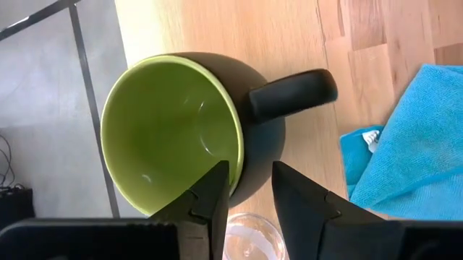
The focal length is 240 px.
Input: Along the approach direction, how far must the gripper still advance to reach the green-lined dark mug?
(A) 5.9 cm (B) 2.7 cm
Output: (A) 5.9 cm
Input: Sideways move to line up with the green-lined dark mug, please.
(A) left: 4.4 cm (B) right: 4.4 cm
Output: (A) left: 4.4 cm
Input: Up or down, in the image from the gripper's camera, to point the fingers at the green-lined dark mug?
(A) down (B) up
Output: (B) up
